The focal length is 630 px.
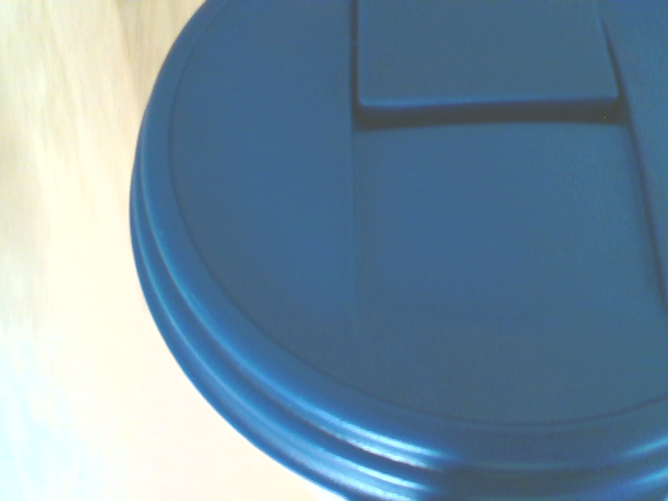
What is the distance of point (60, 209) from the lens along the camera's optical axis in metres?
0.328

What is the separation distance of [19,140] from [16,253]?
0.198 ft

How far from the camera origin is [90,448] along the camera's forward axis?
1.271 ft

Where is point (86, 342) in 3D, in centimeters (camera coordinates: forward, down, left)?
(36.0, 5.5, 14.0)

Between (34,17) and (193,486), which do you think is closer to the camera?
(34,17)

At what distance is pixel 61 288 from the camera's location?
1.130ft

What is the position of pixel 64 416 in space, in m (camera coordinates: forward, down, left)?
(0.376, 0.101, 0.159)

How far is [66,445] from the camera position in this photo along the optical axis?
38.4 cm

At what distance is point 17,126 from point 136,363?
0.478 feet

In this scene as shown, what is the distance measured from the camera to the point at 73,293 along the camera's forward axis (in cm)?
34.7

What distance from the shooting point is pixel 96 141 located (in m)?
0.318

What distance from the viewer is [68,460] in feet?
1.273

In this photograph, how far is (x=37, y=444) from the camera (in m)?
0.380

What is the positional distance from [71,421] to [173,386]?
0.062 meters

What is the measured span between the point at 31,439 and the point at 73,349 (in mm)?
68

